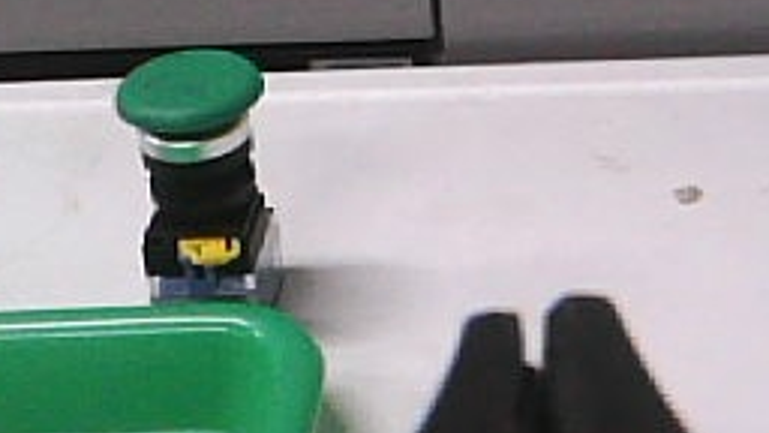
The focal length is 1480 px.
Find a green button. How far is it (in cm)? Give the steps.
Location: (184, 94)
Endpoints: (118, 93), (259, 93)
Size in pixels = 259 - 118 = 141 px
Actual size: about 3.7 cm
Distance from the camera = focal length * actual size / size in pixels = 1480 * 3.7 / 141 = 38.8 cm
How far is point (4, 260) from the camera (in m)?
0.460
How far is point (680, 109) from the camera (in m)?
0.527
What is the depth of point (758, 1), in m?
0.556
